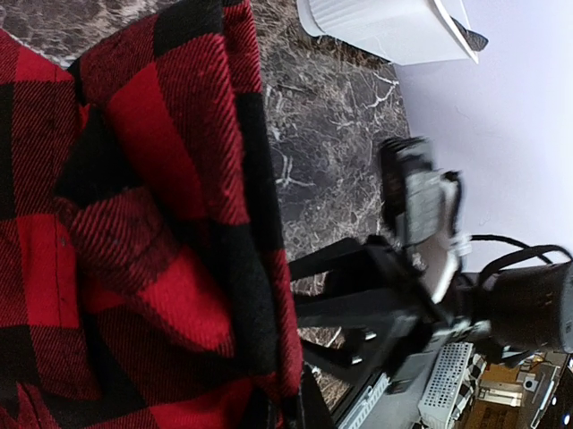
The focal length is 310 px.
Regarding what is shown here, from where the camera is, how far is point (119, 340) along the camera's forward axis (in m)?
0.08

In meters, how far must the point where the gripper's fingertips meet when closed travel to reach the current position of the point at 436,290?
0.11

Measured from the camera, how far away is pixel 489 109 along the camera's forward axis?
506 mm

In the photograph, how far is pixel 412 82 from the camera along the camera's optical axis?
0.59 metres

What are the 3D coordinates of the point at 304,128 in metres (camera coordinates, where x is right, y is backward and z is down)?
(0.029, -0.331, -0.097)

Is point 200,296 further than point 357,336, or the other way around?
point 357,336

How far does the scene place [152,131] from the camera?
6.6cm

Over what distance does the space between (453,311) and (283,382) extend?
15.2cm

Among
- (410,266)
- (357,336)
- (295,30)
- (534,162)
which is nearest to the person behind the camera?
(357,336)

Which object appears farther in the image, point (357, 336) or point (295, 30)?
point (295, 30)

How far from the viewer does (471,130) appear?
0.55m

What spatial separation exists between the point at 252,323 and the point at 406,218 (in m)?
0.10

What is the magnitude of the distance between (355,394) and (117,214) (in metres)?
0.50

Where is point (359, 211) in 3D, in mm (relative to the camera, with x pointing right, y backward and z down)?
(112, -416, -6)

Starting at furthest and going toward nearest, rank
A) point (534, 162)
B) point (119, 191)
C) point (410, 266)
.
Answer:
1. point (534, 162)
2. point (410, 266)
3. point (119, 191)

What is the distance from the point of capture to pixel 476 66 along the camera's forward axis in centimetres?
48.6

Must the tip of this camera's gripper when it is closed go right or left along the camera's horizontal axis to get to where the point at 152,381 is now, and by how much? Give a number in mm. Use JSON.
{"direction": "left", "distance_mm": 41}

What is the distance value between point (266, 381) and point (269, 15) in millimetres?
342

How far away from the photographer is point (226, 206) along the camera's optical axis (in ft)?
0.22

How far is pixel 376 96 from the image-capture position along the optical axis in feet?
1.52

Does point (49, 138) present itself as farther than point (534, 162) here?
No

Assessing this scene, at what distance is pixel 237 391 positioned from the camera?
0.277 feet

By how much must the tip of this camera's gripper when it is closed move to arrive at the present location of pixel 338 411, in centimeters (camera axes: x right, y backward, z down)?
(8.9, -30.4, 24.4)

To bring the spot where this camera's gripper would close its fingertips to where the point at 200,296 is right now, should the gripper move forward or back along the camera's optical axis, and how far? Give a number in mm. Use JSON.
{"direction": "back", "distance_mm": 19}

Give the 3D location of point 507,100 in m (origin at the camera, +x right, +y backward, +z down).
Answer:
(0.463, -0.472, -0.234)

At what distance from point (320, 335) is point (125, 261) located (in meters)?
0.33
